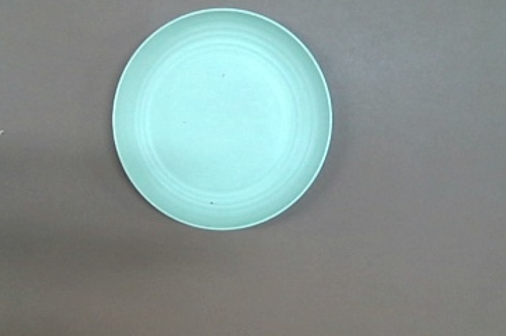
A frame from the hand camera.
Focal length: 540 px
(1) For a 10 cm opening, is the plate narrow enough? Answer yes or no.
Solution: No
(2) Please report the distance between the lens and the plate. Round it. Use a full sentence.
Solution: The z-distance from the camera to the plate is 58 cm.
